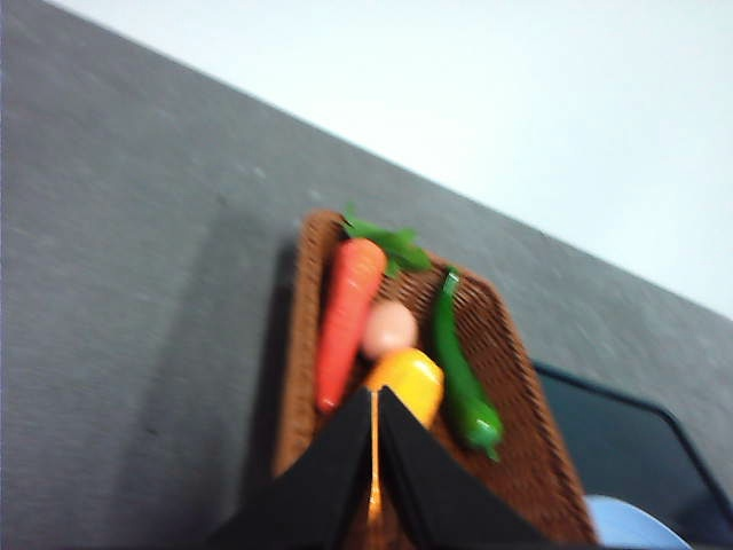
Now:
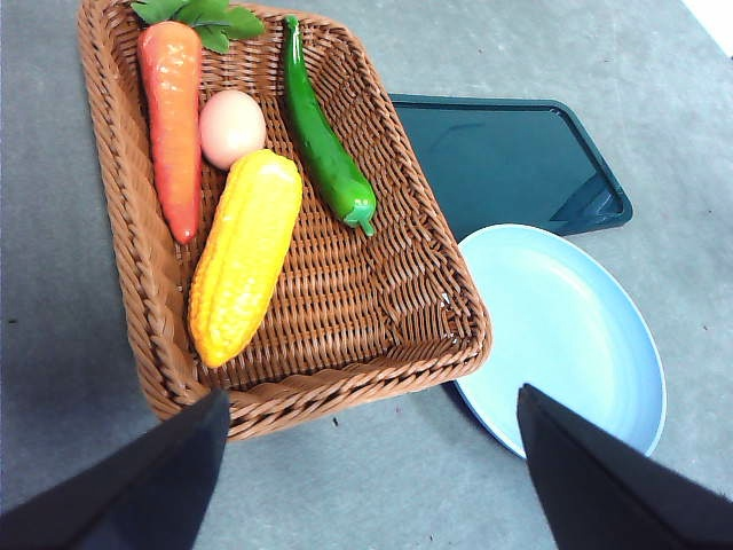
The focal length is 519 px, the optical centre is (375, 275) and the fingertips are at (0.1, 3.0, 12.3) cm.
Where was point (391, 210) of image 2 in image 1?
[517, 444]
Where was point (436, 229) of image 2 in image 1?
[566, 474]
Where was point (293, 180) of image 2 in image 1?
[436, 382]
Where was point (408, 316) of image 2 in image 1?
out of view
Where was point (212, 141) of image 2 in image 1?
[367, 335]
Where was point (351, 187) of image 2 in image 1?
[479, 408]
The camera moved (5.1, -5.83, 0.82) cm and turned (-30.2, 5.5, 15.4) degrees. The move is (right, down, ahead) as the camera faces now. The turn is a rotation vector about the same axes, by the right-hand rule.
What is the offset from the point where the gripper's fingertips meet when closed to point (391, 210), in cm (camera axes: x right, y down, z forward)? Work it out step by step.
Same point in image 1: (517, 444)
Lens distortion: small
With the camera's turn undone = (517, 444) rotated by (30.2, -5.5, -15.4) degrees = (465, 130)
Parallax in y = 130 - 210 = -80 px
Pixels from centre = 130 - 275 = -145 px
Depth = (focal length * move down - pixels from centre * move ahead) / parallax = (519 * (-5.83) - (-145) * 0.82) / (-80) = (-3025.77 - (-118.9)) / (-80) = -2906.87 / (-80) = 36.3 cm
Right of the camera = (x - centre x) * depth / focal length = (391 - 375) * 36.3 / 519 = 1.1 cm
Down from the camera = (y - centre y) * depth / focal length = (210 - 275) * 36.3 / 519 = -4.5 cm
Offset = (right, down, depth) - fingertips = (1.1, -4.5, 36.3) - (0.1, 3.0, 12.3) = (1.0, -7.5, 24.0) cm
Would the fingertips close on that exact spot? no
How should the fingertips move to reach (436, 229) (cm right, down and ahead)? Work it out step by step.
Same point in image 1: (566, 474)
Lens distortion: small
With the camera's turn undone = (566, 474) rotated by (30.2, -5.5, -15.4) degrees = (513, 145)
Parallax in y = 145 - 229 = -84 px
Pixels from centre = 145 - 275 = -130 px
Depth = (focal length * move down - pixels from centre * move ahead) / parallax = (519 * (-5.83) - (-130) * 0.82) / (-84) = (-3025.77 - (-106.6)) / (-84) = -2919.17 / (-84) = 34.8 cm
Right of the camera = (x - centre x) * depth / focal length = (436 - 375) * 34.8 / 519 = 4.1 cm
Down from the camera = (y - centre y) * depth / focal length = (229 - 275) * 34.8 / 519 = -3.1 cm
Offset = (right, down, depth) - fingertips = (4.1, -3.1, 34.8) - (0.1, 3.0, 12.3) = (4.0, -6.1, 22.5) cm
Would the fingertips close on that exact spot? no
